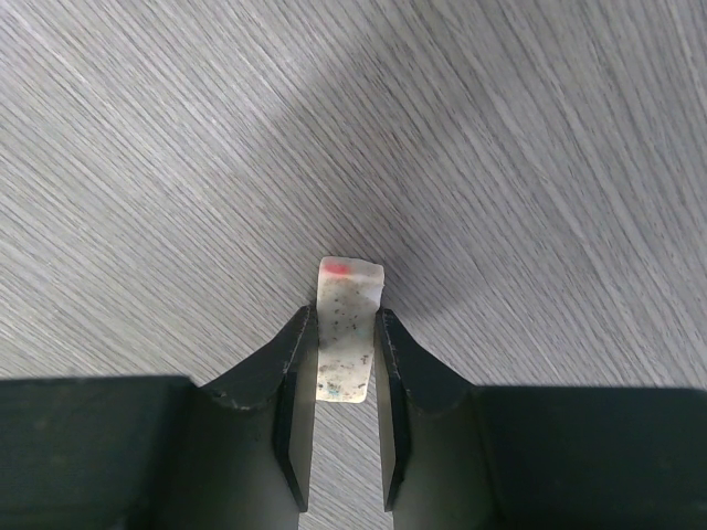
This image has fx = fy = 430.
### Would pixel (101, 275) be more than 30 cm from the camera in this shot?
No.

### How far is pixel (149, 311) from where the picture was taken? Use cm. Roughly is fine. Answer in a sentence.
Pixel (149, 311) lies at roughly 15 cm from the camera.

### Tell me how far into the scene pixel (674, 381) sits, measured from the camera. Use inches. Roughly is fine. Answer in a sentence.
Relative to the camera, pixel (674, 381) sits at a depth of 7 in.

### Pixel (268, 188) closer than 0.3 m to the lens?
Yes.

